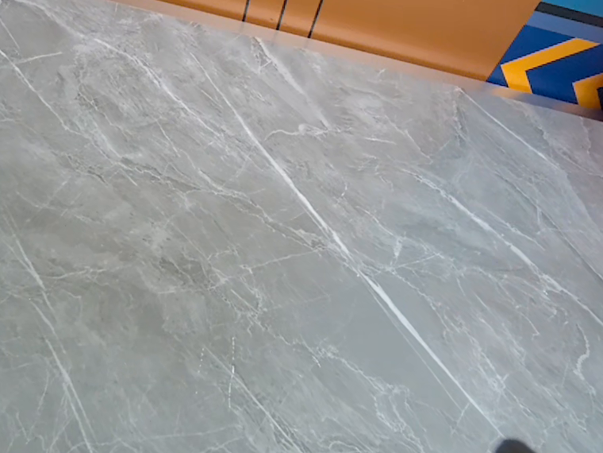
Question: Are the camera and pixel (341, 168) separated by more than 20 cm?
Answer: yes

Question: How far does pixel (159, 124) lie from the point of view of this shot? Round it.
Answer: 42 cm

Question: Which is closest to the camera between pixel (435, 89) and pixel (177, 121)?
Answer: pixel (177, 121)

Question: How much distance separates the camera from pixel (118, 326)? Round it.
Answer: 33 cm

Question: Could you tell me how far apart pixel (177, 121) and pixel (164, 230) really are? Round it.
Answer: 10 cm

Question: Pixel (492, 102) vs pixel (164, 230): how much deeper into the scene is the first? Round it.
Answer: 19 cm

Question: In the actual world, pixel (341, 168) is how far from pixel (492, 102)? Round it.
Answer: 21 cm

Question: If you stretched a string from pixel (118, 326) straight to pixel (435, 89), how long would it be? Round it.
Answer: 38 cm

